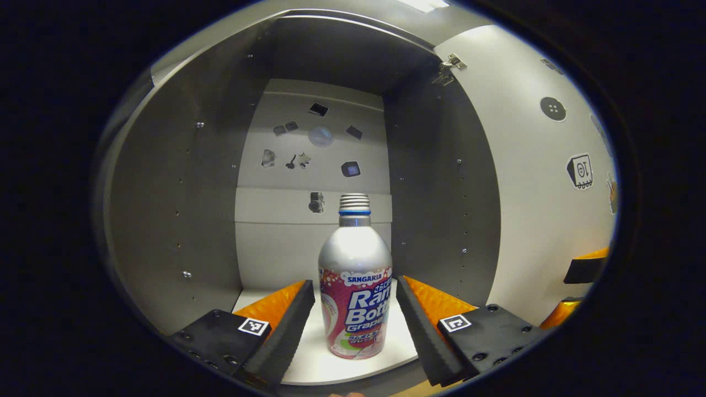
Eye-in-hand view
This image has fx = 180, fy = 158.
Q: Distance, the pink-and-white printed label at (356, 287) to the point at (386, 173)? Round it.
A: 0.36 meters
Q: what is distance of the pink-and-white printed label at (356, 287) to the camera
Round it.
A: 0.11 meters
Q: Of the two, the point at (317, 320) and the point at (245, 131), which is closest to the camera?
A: The point at (317, 320)
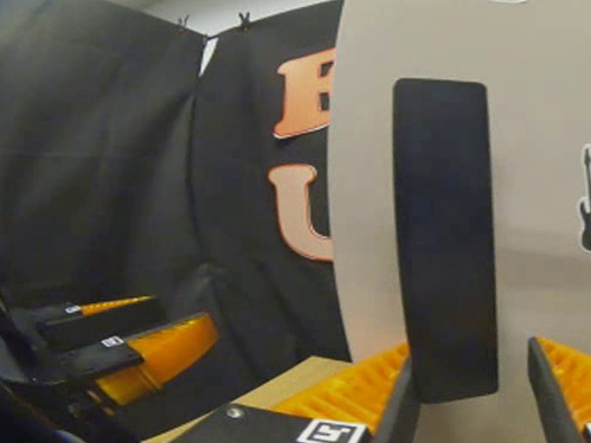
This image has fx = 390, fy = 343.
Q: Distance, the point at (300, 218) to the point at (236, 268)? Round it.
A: 0.27 meters
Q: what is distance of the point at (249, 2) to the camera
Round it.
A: 1.54 meters
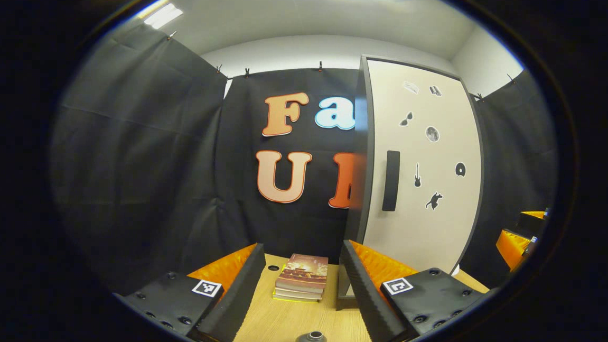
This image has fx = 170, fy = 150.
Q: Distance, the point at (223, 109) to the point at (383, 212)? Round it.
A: 1.15 meters
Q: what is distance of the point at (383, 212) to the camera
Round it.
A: 0.37 meters
